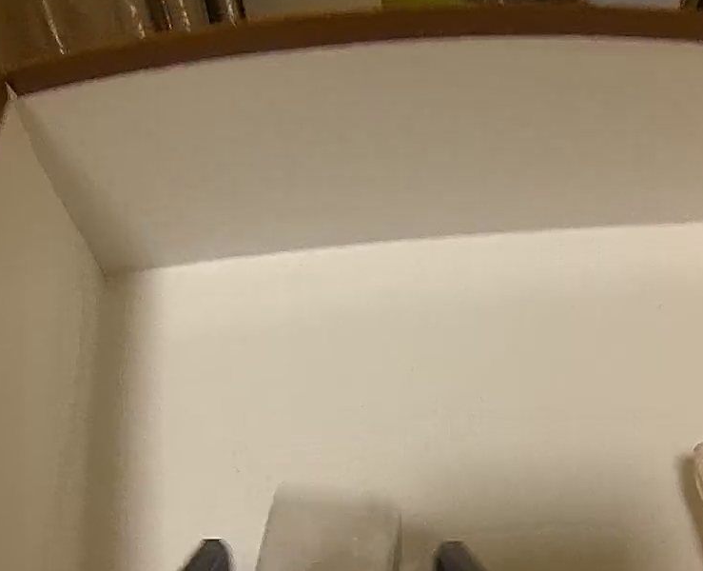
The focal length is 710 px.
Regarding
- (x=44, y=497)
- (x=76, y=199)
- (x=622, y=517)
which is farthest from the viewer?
(x=76, y=199)

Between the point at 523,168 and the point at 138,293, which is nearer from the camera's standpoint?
the point at 523,168

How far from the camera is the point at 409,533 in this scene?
0.233 meters

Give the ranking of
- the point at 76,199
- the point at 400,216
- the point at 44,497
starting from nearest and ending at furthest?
the point at 44,497, the point at 76,199, the point at 400,216

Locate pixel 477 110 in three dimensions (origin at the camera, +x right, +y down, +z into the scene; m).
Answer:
(0.044, -0.062, 0.242)

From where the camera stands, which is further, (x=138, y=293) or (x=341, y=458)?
(x=138, y=293)

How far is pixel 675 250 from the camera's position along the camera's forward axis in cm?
29.8

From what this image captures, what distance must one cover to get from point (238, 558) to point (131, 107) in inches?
6.21

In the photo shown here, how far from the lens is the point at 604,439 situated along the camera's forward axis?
0.250 metres

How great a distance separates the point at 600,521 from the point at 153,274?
0.676 feet

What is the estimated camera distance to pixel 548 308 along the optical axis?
0.283 m

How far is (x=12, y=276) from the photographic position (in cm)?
20.4

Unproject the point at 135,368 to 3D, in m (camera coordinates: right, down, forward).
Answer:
(-0.086, 0.032, 0.273)

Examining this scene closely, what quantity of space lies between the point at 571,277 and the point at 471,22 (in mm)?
124

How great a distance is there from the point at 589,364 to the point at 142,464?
17.7cm

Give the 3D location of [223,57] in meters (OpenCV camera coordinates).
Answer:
(-0.040, -0.073, 0.214)

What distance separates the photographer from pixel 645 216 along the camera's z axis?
0.983 ft

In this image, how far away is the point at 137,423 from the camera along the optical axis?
0.260 metres

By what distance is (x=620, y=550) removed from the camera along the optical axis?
0.226m

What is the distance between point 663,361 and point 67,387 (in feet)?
0.755

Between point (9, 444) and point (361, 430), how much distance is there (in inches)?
4.94

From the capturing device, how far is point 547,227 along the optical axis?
11.88 inches
